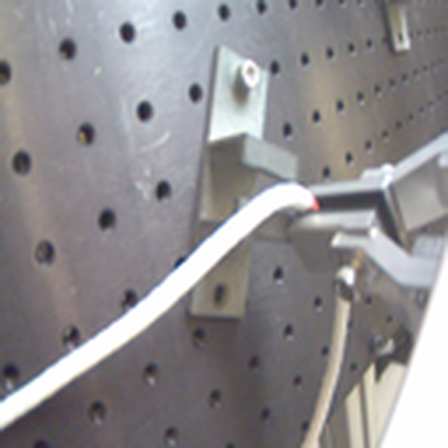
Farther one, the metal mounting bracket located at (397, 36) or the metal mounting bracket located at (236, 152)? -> the metal mounting bracket located at (397, 36)
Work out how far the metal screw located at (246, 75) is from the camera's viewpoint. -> 0.157 m
